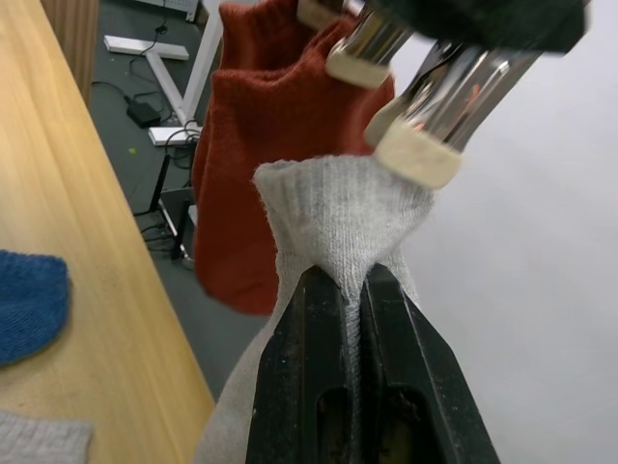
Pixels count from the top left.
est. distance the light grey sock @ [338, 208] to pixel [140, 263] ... 20cm
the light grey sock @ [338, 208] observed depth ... 8cm
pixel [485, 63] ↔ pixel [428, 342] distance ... 6cm
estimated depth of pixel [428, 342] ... 7cm
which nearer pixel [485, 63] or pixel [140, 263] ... pixel [485, 63]
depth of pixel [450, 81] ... 8cm
